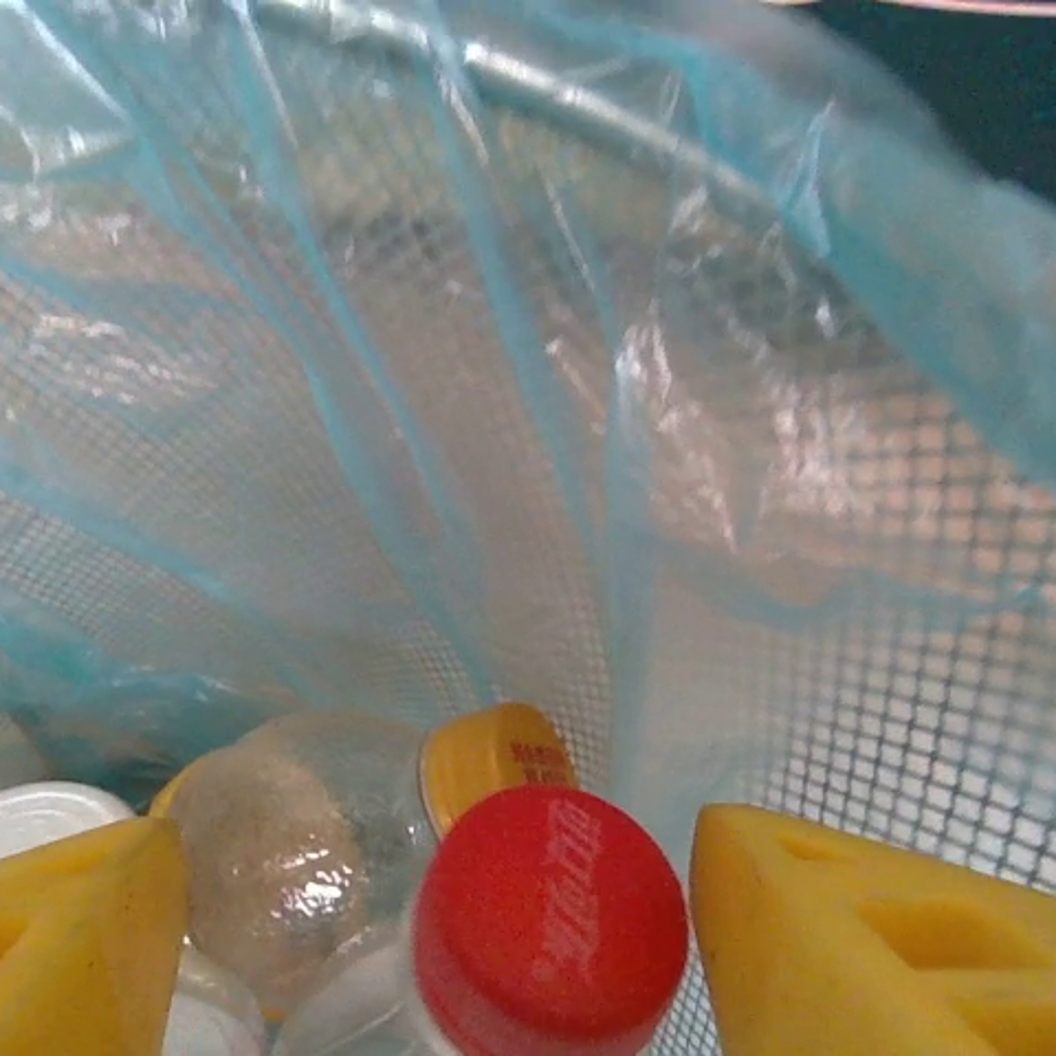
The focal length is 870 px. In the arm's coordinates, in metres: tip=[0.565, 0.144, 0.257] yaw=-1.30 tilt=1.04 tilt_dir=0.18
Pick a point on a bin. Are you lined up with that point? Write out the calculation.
Bin: pixel (86, 474)
Where the gripper would land if lowered straight down: (434, 857)
Offset right in the image ≈ -0.056 m
Offset up in the image ≈ 0.072 m
Image right, in the arm's axes = (cos(yaw), sin(yaw)) = (cos(-1.30), sin(-1.30)) = (0.267, -0.964)
Image up, in the arm's axes = (-sin(yaw), cos(yaw)) = (0.964, 0.267)
Move = offset right × image right + offset up × image up = -0.056 × (0.267, -0.964) + 0.072 × (0.964, 0.267) = (0.054, 0.073) m
Target = tip + move = (0.565, 0.144) + (0.054, 0.073) = (0.619, 0.217) m
Length of the move = √(0.054² + 0.073²) = 0.091 m
Lined up (within 0.02 m)? 0.091 ≥ 0.02, so no
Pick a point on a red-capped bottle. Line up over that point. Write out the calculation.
Red-capped bottle: pixel (551, 925)
Where the gripper would land if lowered straight down: (434, 857)
Offset right in the image ≈ 0.008 m
Offset up in the image ≈ -0.008 m
Image right, in the arm's axes = (cos(yaw), sin(yaw)) = (cos(-1.30), sin(-1.30)) = (0.267, -0.964)
Image up, in the arm's axes = (-sin(yaw), cos(yaw)) = (0.964, 0.267)
Move = offset right × image right + offset up × image up = 0.008 × (0.267, -0.964) + (-0.008) × (0.964, 0.267) = (-0.006, -0.010) m
Target = tip + move = (0.565, 0.144) + (-0.006, -0.010) = (0.559, 0.134) m
Length of the move = √((-0.006)² + (-0.010)²) = 0.012 m
Lined up before the move (within 0.02 m)? 0.012 < 0.02, so yes
